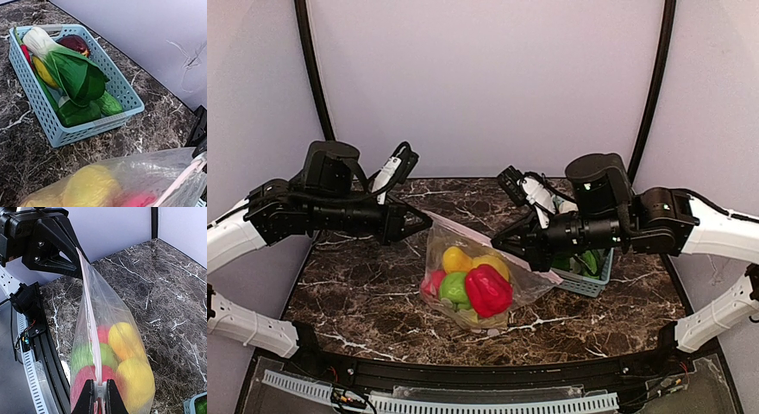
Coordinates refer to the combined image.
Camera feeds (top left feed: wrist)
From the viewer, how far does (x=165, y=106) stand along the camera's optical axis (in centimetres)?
68.9

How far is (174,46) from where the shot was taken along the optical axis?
0.74 metres

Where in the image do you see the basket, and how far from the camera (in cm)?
(85, 129), 41.0 cm

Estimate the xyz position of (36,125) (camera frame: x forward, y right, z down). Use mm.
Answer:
(466, -136, 44)

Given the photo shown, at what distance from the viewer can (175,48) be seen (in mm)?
743

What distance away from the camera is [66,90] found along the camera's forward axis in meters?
0.42

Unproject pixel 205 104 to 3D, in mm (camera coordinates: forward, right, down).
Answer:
(775, 353, -3)

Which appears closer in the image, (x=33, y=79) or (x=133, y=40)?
(x=33, y=79)

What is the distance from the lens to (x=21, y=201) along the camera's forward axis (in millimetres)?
360

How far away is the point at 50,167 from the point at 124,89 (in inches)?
9.47

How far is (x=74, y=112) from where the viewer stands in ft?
1.41

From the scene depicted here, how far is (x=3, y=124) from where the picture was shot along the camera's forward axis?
0.43m

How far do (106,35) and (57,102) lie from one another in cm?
46.9

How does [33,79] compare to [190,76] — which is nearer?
[33,79]

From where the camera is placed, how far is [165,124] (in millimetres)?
637

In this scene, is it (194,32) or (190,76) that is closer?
(194,32)

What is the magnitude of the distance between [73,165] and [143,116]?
25.3 cm

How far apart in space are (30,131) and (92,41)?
11.21 inches
